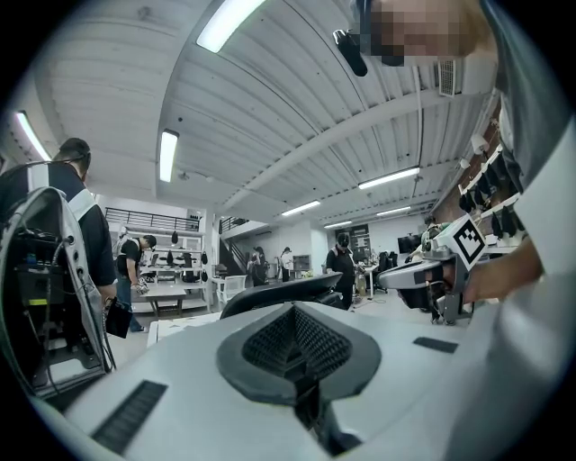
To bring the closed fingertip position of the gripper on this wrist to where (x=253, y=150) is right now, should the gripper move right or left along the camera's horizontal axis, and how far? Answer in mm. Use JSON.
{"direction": "left", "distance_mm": 591}

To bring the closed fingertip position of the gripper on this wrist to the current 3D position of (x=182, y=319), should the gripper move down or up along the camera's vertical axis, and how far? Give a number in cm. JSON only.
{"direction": "down", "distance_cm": 55.7}

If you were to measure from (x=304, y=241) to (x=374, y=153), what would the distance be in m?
3.610

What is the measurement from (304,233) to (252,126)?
156.11 inches

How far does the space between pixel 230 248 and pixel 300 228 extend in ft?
11.616

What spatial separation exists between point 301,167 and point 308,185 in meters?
0.770

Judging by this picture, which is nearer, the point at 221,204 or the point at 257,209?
the point at 221,204

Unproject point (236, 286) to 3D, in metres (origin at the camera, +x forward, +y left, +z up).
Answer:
(2.629, 1.106, -1.159)

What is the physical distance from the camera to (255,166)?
2.372 meters

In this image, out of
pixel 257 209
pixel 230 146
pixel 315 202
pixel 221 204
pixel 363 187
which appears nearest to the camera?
pixel 230 146

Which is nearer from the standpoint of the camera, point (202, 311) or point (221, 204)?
point (202, 311)

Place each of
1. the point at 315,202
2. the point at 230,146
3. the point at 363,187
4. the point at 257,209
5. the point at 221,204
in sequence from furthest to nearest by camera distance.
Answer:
the point at 257,209, the point at 221,204, the point at 315,202, the point at 363,187, the point at 230,146

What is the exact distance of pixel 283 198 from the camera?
12.494ft

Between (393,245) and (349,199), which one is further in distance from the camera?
(393,245)

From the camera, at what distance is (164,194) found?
274.0cm

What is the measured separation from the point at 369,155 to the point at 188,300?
510.8 centimetres

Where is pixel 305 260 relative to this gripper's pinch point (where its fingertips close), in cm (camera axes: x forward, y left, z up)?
(493.4, -61.4, -104.9)

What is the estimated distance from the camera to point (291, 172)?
2.643 metres

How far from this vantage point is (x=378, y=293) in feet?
10.815

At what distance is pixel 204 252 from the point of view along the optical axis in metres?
2.872

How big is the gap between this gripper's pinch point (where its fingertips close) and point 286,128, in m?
2.100

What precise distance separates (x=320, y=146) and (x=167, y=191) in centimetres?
369.3

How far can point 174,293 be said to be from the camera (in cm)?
167.1

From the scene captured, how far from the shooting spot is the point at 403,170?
6.178ft

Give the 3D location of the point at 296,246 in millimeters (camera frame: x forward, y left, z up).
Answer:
(5113, -283, -559)

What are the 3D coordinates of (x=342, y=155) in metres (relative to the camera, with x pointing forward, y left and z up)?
(2.140, -0.947, 1.357)

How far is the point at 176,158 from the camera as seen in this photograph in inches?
71.36
